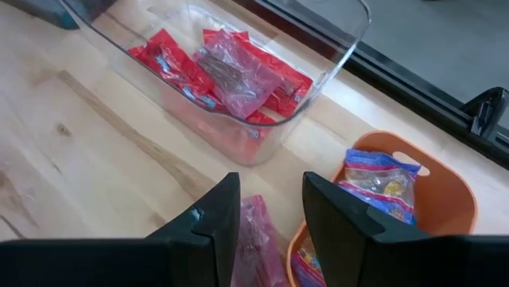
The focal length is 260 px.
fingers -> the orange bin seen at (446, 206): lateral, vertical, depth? 155 mm right, 73 mm down, 92 mm forward
